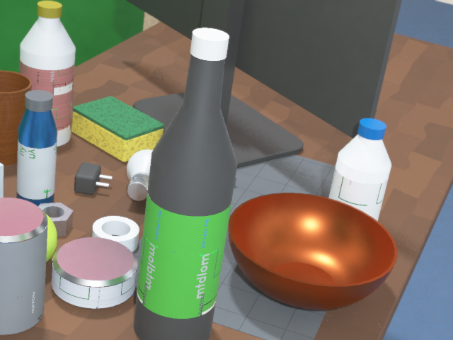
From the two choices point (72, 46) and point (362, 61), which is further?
point (72, 46)

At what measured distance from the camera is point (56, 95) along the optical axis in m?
1.12

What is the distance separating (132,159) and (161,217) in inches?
12.40

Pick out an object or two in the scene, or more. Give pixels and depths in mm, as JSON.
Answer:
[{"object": "plug", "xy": [89, 178], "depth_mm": 1048}, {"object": "bottle", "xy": [37, 149], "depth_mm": 976}]

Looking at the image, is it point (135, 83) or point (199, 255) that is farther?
point (135, 83)

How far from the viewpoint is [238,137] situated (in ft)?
4.04

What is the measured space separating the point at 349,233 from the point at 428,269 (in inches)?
67.54

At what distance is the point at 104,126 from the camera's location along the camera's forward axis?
1148 mm

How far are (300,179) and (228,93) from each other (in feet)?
0.52

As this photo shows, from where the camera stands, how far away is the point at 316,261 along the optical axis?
0.99 m

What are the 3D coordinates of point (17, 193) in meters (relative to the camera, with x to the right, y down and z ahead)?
(-0.241, 0.027, 1.015)

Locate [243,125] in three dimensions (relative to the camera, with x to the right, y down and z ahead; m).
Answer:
(0.025, -0.064, 1.268)

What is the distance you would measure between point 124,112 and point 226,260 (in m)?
0.31

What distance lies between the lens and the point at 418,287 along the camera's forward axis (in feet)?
8.32

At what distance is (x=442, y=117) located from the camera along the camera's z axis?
1422mm

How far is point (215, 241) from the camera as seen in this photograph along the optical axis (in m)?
0.78

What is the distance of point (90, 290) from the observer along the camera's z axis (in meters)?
0.85

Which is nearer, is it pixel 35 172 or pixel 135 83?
pixel 35 172
